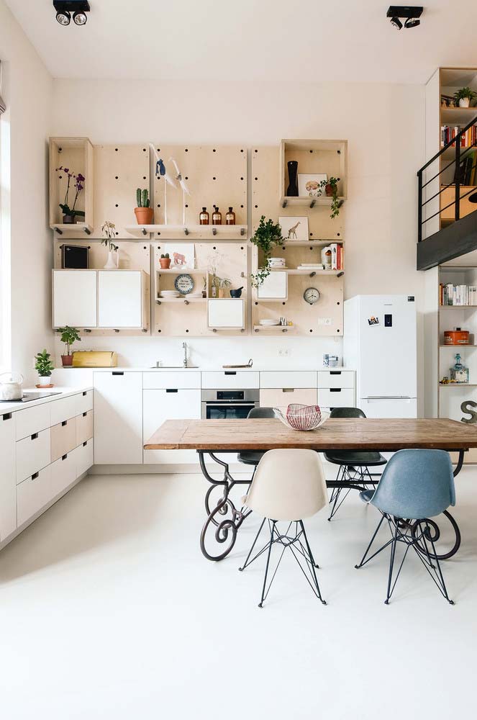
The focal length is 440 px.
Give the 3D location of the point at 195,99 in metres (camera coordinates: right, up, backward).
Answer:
(-0.48, 2.88, -4.85)

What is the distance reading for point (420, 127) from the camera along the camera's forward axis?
496 centimetres

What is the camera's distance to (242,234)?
15.7ft

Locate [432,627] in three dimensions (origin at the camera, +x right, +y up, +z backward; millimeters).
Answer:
(863, -1192, -1960)

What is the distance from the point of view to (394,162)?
4.94 m

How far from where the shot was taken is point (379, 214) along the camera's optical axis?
16.2ft

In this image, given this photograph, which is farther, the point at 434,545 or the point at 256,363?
the point at 256,363

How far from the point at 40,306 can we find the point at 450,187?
441 centimetres

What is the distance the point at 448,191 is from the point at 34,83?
4322 mm

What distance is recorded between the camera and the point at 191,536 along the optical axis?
2949 millimetres

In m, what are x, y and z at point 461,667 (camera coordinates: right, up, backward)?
(0.87, -1.20, -1.72)

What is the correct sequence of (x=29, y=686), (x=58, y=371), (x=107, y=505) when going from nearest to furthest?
(x=29, y=686) → (x=107, y=505) → (x=58, y=371)

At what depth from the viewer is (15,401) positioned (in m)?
3.05

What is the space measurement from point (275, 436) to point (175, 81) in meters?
4.30

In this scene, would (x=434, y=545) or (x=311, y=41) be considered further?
(x=311, y=41)

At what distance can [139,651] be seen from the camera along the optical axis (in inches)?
70.9

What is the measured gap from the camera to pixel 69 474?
3.73 metres

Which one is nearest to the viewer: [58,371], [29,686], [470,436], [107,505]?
[29,686]

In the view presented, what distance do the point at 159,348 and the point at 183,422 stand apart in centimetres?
198

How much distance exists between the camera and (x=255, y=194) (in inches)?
191

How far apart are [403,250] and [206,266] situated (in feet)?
7.32

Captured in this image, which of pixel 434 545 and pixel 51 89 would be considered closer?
pixel 434 545

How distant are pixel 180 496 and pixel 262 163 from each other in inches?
141
